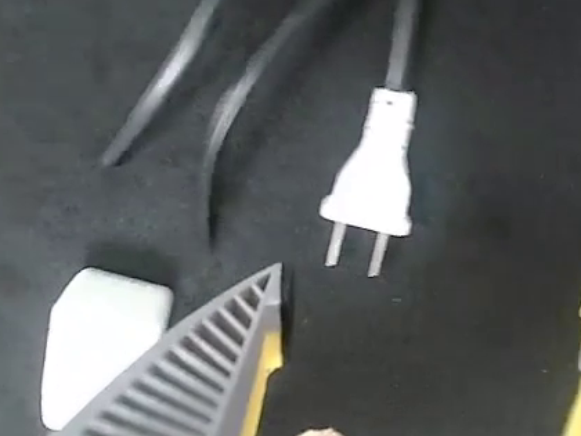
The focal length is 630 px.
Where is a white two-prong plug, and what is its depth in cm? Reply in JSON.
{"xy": [370, 195], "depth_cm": 18.9}
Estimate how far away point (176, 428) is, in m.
0.087
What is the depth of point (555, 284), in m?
0.201
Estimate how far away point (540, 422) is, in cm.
21.7
